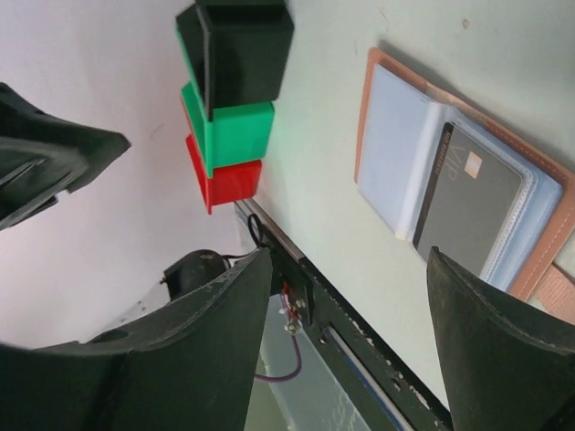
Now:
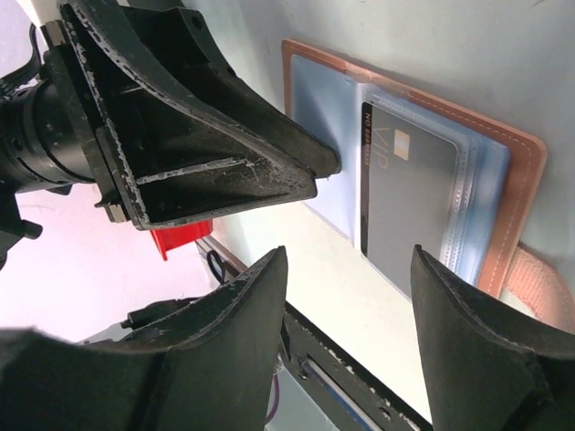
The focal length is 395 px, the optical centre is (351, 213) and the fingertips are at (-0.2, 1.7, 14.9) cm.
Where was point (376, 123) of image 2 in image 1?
[454, 142]
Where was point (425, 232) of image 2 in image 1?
[477, 239]
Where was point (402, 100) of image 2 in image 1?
[479, 128]
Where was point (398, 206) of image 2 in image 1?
[458, 213]
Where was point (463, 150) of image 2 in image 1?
[527, 181]
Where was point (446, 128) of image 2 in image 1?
[515, 160]
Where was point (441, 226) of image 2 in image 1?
[492, 237]
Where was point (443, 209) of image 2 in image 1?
[497, 224]
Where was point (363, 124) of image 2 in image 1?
[441, 140]
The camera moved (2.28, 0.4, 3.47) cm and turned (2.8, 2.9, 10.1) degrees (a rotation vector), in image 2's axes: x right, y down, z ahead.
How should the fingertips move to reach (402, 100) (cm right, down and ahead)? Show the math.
Match in image 1: (479, 128)
Lens distortion: small
Corrected for the turn = (479, 128) rotated by (-2.8, -2.9, -10.1) degrees = (441, 130)
Parallax in x = 441 − 402 = 39 px
Pixels from centre = 441 − 351 = 90 px
Depth = (focal length × move right − pixels from centre × move ahead) ÷ parallax = (395 × 2.28 − 90 × 3.47) ÷ 39 = (900.6 − 312.3) ÷ 39 = 588.3 ÷ 39 = 15.1 cm
Right of the camera = (x − centre x) × depth ÷ focal length = (402 − 351) × 15.1 ÷ 395 = 1.9 cm
Down from the camera = (y − centre y) × depth ÷ focal length = (100 − 213) × 15.1 ÷ 395 = -4.3 cm
Offset = (right, down, depth) − fingertips = (1.9, -4.3, 15.1) − (-0.2, 1.7, 14.9) = (2.1, -6.0, 0.2) cm
Would closing now pinch that exact spot? no
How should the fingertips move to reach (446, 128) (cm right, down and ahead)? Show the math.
Match in image 1: (515, 160)
Lens distortion: small
Corrected for the turn = (515, 160) rotated by (-2.8, -2.9, -10.1) degrees = (481, 155)
Parallax in x = 481 − 446 = 35 px
Pixels from centre = 481 − 351 = 130 px
Depth = (focal length × move right − pixels from centre × move ahead) ÷ parallax = (395 × 2.28 − 130 × 3.47) ÷ 35 = (900.6 − 451.1) ÷ 35 = 449.5 ÷ 35 = 12.8 cm
Right of the camera = (x − centre x) × depth ÷ focal length = (446 − 351) × 12.8 ÷ 395 = 3.1 cm
Down from the camera = (y − centre y) × depth ÷ focal length = (128 − 213) × 12.8 ÷ 395 = -2.8 cm
Offset = (right, down, depth) − fingertips = (3.1, -2.8, 12.8) − (-0.2, 1.7, 14.9) = (3.3, -4.5, -2.1) cm
Would closing now pinch that exact spot? no
